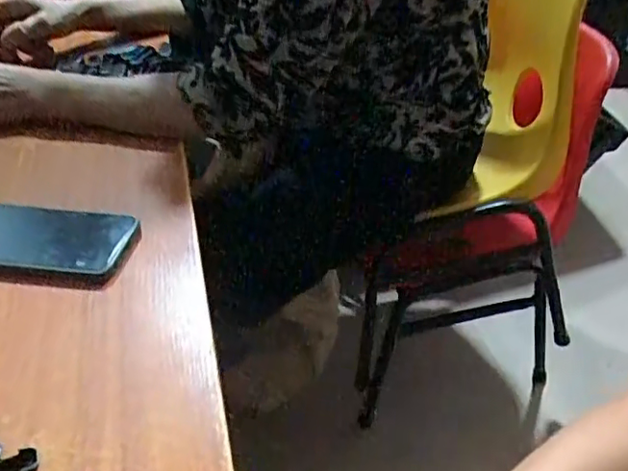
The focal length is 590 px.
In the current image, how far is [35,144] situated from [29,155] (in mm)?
14

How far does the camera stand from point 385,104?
717 millimetres

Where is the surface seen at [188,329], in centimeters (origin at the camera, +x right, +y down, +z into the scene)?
(-9.2, 6.8, 43.1)

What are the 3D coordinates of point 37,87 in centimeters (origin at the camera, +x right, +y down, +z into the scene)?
(-30.7, -16.4, 65.7)

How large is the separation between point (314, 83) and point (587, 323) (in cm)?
84.0

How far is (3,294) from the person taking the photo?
47.6cm

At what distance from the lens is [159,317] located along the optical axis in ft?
1.45

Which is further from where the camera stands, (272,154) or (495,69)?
(495,69)

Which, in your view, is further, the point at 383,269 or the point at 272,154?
the point at 383,269

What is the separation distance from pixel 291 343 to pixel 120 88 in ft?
1.71

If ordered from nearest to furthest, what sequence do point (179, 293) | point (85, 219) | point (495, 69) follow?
point (179, 293)
point (85, 219)
point (495, 69)

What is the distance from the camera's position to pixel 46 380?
1.348 ft

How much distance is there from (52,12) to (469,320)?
30.17 inches

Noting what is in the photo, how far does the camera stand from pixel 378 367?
1002 mm

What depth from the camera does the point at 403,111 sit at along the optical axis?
2.399 feet

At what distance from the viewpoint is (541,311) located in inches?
37.91

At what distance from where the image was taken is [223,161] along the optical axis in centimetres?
70.2

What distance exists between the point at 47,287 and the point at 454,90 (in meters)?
0.55

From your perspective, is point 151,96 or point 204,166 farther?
point 204,166

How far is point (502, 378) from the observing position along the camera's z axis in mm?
1038

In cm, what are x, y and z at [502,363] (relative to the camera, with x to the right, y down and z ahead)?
(32.4, 22.1, 102.1)

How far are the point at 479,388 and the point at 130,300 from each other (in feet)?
2.50

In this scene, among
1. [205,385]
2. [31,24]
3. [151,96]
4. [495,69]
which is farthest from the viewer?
[495,69]
